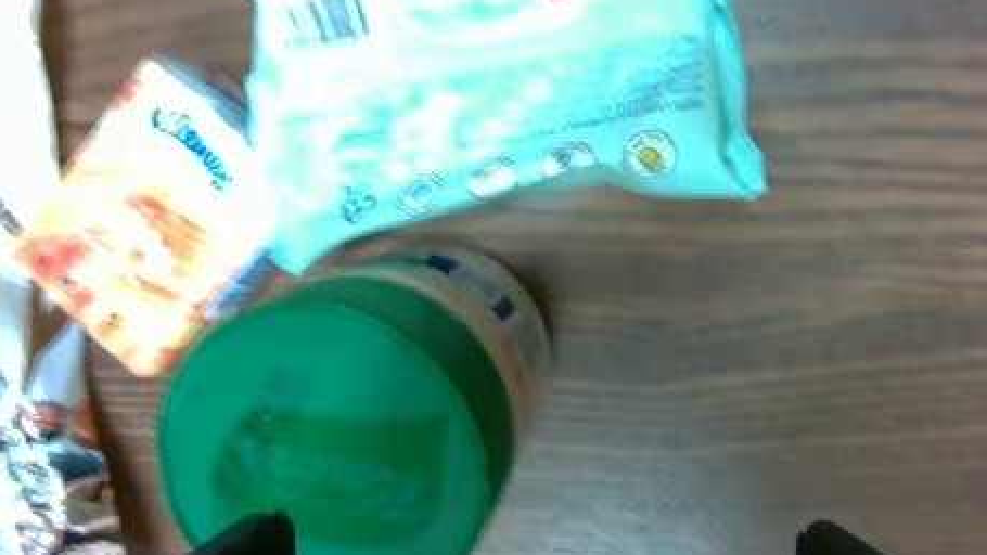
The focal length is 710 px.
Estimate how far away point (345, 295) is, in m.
0.129
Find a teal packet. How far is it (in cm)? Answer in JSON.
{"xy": [497, 53], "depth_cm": 16.7}
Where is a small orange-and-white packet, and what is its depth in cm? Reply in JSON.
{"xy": [142, 246], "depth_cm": 19.0}
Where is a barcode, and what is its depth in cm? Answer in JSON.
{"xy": [328, 20], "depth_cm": 17.1}
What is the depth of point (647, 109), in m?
0.164
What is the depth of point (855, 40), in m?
0.180
